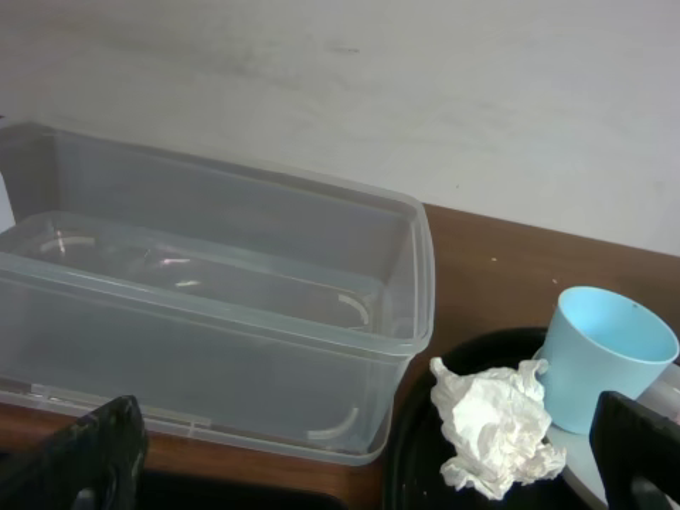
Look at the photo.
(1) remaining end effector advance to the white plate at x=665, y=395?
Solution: approximately 22.0 centimetres
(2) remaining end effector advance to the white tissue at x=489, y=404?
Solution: approximately 13.9 centimetres
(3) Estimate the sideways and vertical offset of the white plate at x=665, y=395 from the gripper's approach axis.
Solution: 24.5 centimetres right, 20.0 centimetres down
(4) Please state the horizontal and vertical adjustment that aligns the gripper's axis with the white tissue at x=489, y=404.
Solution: 7.1 centimetres right, 13.0 centimetres down
